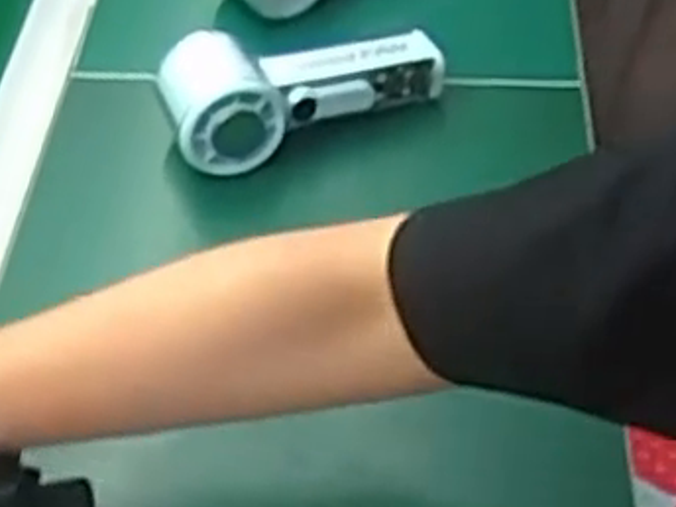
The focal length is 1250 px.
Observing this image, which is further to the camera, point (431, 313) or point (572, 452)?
point (572, 452)

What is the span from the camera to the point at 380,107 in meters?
0.695

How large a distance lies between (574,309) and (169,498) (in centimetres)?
23.6

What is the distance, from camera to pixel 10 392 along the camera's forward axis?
1.467 ft

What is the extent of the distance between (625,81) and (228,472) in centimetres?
96.7

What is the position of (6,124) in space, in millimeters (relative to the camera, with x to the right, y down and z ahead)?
(-263, -102, 979)

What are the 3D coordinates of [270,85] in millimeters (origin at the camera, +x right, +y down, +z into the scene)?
(-36, -89, 666)

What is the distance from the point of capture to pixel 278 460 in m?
0.540

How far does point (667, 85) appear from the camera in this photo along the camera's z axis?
1.408m

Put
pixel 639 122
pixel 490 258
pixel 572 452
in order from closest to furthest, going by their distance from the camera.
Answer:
pixel 490 258 → pixel 572 452 → pixel 639 122

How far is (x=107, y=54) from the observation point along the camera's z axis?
2.394 feet

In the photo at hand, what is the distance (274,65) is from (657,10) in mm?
767

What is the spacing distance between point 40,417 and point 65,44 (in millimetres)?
525

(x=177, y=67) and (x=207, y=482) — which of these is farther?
(x=177, y=67)

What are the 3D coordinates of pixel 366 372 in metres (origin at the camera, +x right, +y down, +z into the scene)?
(0.010, 0.043, 0.457)

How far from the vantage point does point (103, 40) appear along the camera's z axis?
727 mm

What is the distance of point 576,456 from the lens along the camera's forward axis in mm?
535

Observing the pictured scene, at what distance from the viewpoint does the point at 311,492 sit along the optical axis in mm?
543

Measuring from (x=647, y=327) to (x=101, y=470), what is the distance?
0.267 metres

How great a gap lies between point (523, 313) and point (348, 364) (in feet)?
0.292

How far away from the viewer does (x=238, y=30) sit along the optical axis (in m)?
0.788

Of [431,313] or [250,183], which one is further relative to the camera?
[250,183]

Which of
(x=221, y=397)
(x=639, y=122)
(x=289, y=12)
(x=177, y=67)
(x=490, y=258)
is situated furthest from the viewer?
(x=639, y=122)
